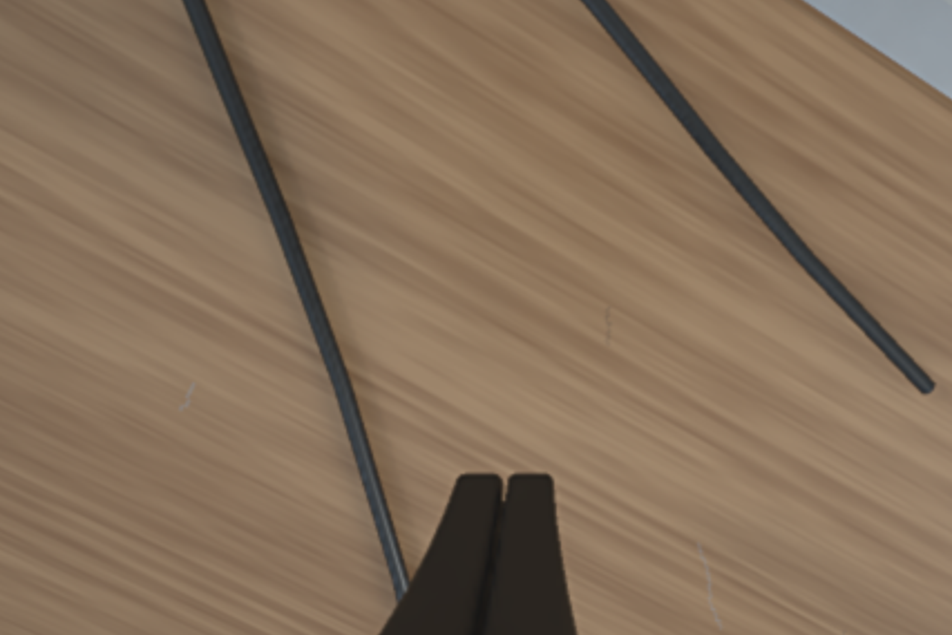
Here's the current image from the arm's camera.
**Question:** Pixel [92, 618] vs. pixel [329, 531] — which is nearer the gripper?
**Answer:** Pixel [329, 531] is the closer one.

